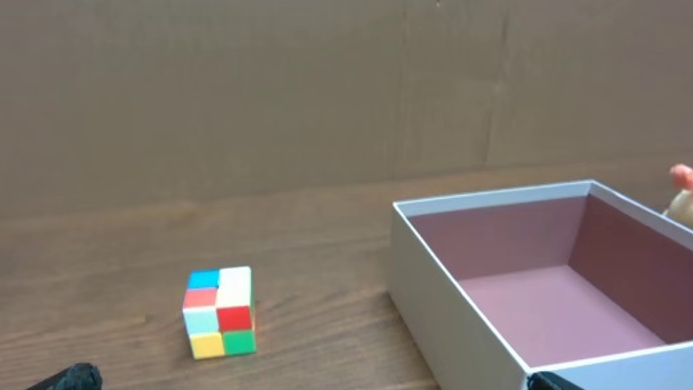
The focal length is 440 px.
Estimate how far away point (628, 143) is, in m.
0.684
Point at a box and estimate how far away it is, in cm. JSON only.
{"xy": [549, 279], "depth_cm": 41.2}
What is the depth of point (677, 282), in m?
0.318
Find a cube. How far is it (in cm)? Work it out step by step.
Position in the image: (220, 297)
Opposite edges: (216, 270), (221, 355)
Span in the image = √((221 - 216)² + (355 - 270)²) = 85 px
True span ≈ 6.7 cm
Depth = focal length × true span / span in the image = 440 × 6.7 / 85 = 34.7 cm
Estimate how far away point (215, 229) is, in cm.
52.7
